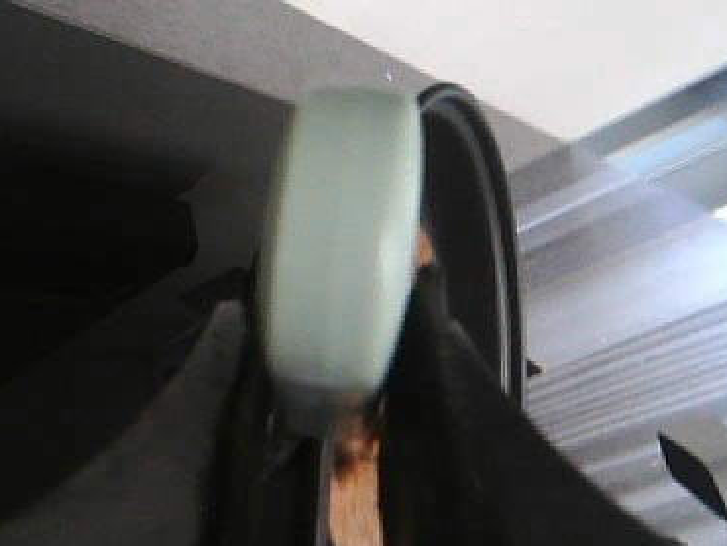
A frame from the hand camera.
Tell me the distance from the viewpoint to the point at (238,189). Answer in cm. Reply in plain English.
Looking through the camera, the point at (238,189) is about 55.1 centimeters away.
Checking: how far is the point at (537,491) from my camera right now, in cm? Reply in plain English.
The point at (537,491) is at a depth of 8.1 centimeters.
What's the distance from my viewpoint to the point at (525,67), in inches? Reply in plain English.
The distance between the lens and the point at (525,67) is 36.8 inches.
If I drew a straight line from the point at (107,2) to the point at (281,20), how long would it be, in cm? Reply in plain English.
Straight-line distance, the point at (107,2) to the point at (281,20): 18.8 centimeters.
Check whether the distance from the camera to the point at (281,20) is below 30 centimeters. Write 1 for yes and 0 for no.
0
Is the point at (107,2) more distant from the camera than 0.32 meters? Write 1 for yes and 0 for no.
1
